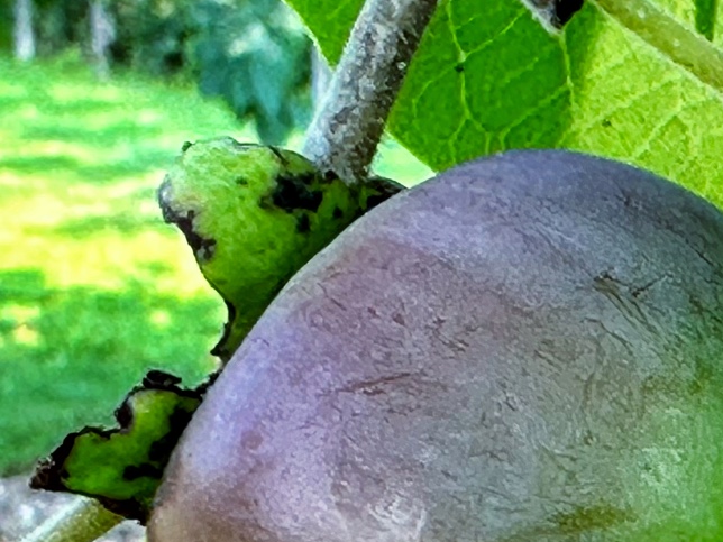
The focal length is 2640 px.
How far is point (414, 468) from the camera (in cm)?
13.5
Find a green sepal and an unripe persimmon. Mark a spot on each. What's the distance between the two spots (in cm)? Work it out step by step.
Green sepal: at (257, 220), depth: about 14.8 cm
Unripe persimmon: at (497, 521), depth: about 13.5 cm
Difference across the image: about 2.2 cm
Depth difference = 14.8 - 13.5 = 1.3 cm
Total distance = sqrt(difference across the image^2 + depth difference^2) = sqrt(2.2^2 + 1.3^2) = 2.6 cm
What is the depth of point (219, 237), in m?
0.149
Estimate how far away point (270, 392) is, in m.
0.138
